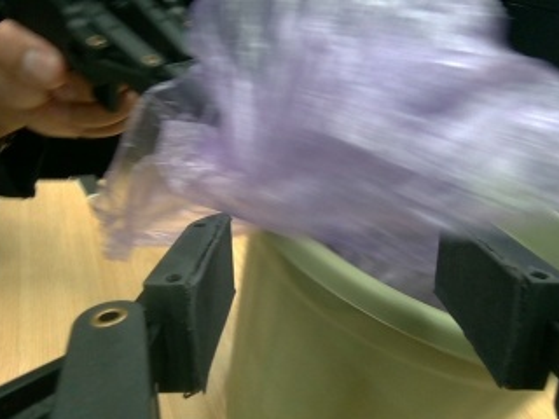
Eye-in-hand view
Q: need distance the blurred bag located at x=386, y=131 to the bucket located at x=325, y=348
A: 9.6 cm
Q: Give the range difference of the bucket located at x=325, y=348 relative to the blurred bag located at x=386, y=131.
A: 5.9 cm
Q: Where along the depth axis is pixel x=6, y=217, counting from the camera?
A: 40.4 cm
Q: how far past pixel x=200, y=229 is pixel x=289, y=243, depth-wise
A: 3.7 cm
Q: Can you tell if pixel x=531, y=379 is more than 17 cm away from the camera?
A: No
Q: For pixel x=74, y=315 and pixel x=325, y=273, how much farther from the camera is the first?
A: 20.6 cm
